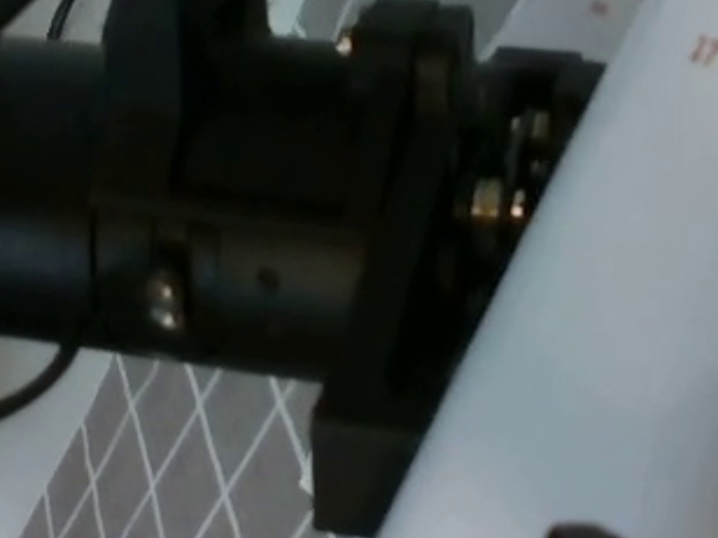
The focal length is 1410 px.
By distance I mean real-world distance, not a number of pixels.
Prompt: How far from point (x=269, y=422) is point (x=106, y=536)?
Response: 12.4 centimeters

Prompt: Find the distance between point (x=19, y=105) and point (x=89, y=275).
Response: 3.2 centimeters

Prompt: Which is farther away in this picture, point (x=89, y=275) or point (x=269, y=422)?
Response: point (x=269, y=422)

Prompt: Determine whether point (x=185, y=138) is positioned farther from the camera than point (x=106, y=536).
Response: no

